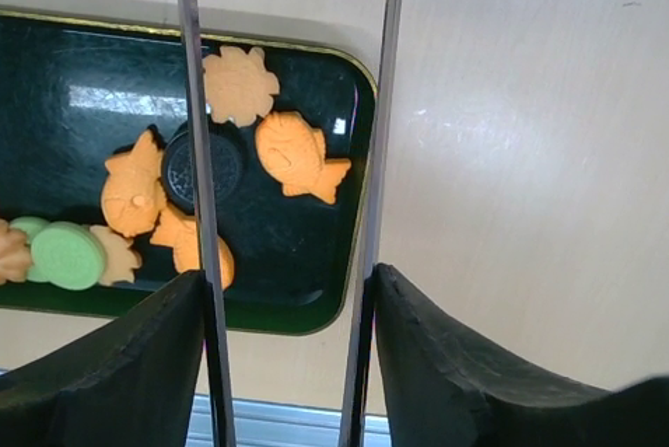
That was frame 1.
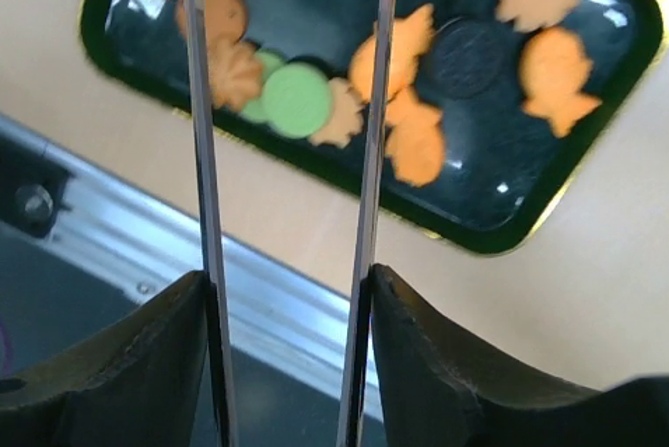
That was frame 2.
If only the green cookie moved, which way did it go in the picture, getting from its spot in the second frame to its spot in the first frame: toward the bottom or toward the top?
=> toward the bottom
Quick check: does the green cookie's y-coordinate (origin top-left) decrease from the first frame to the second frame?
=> yes
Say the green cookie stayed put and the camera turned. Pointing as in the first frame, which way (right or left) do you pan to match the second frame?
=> left
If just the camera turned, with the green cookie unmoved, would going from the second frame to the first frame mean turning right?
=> yes
